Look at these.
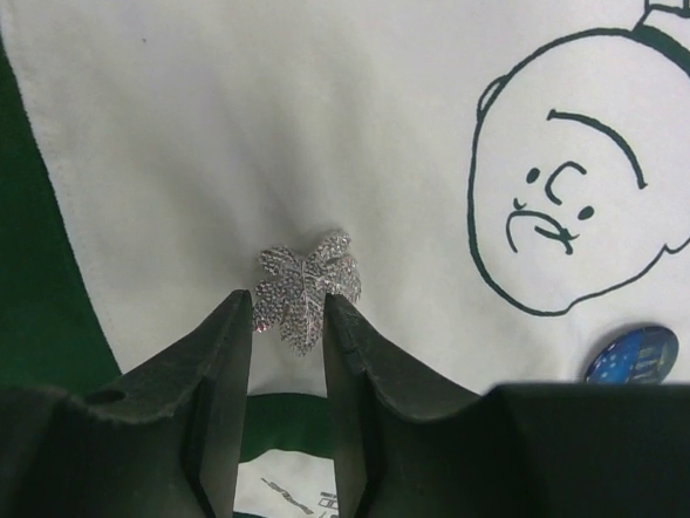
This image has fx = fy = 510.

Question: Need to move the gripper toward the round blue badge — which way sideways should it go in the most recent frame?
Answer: right

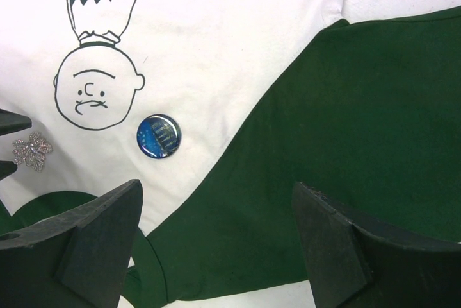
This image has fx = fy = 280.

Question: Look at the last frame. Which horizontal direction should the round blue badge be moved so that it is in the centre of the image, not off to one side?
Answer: right

